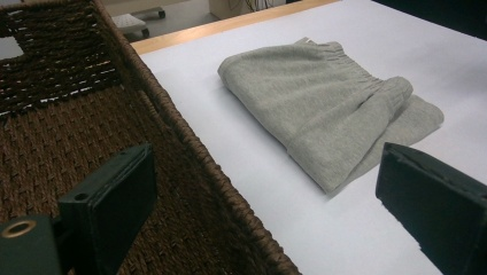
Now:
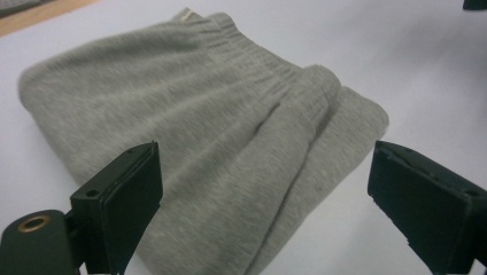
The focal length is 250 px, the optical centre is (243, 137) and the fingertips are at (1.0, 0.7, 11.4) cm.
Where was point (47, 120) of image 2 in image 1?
[242, 83]
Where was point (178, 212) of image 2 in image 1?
[317, 135]
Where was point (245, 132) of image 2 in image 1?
[352, 105]
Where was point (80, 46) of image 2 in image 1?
[258, 49]
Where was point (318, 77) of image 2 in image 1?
[400, 82]
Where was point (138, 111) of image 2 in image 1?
[290, 86]
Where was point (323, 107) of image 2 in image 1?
[401, 100]
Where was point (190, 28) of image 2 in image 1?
[319, 47]
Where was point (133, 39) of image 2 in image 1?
[288, 49]
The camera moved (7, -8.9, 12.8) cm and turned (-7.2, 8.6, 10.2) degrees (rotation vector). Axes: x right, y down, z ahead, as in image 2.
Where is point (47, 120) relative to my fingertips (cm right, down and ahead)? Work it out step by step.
In image 1: (242, 83)
Lens distortion: small
Without the rotation = (242, 83) rotated by (7.2, -8.6, -10.2) degrees = (191, 53)
Shift in x = 191 - 47 = 144 px
Pixels from centre = 191 - 243 = -52 px
Depth = (focal length · move right - pixels from centre · move ahead) / shift = (250 · 7 - (-52) · 12.8) / 144 = (1750 - (-665.6)) / 144 = 2415.6 / 144 = 16.8 cm
Right of the camera = (x - centre x) · depth / focal length = (47 - 243) · 16.8 / 250 = -13.2 cm
Down from the camera = (y - centre y) · depth / focal length = (120 - 137) · 16.8 / 250 = -1.1 cm
From the fingertips = (right, down, depth) - fingertips = (-13.2, -1.1, 16.8) - (1.0, 0.7, 11.4) = (-14.2, -1.8, 5.4) cm
Would the fingertips close on that exact spot? no
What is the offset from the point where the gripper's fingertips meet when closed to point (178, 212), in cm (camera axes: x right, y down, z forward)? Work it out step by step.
In image 1: (317, 135)
Lens distortion: small
Without the rotation = (317, 135) rotated by (7.2, -8.6, -10.2) degrees = (274, 94)
Shift in y = 94 - 212 = -118 px
Pixels from centre = 94 - 137 = -43 px
Depth = (focal length · move down - pixels from centre · move ahead) / shift = (250 · (-8.9) - (-43) · 12.8) / (-118) = (-2225 - (-550.4)) / (-118) = -1674.6 / (-118) = 14.2 cm
Right of the camera = (x - centre x) · depth / focal length = (178 - 243) · 14.2 / 250 = -3.7 cm
Down from the camera = (y - centre y) · depth / focal length = (212 - 137) · 14.2 / 250 = 4.3 cm
From the fingertips = (right, down, depth) - fingertips = (-3.7, 4.3, 14.2) - (1.0, 0.7, 11.4) = (-4.7, 3.6, 2.8) cm
Would the fingertips close on that exact spot? no
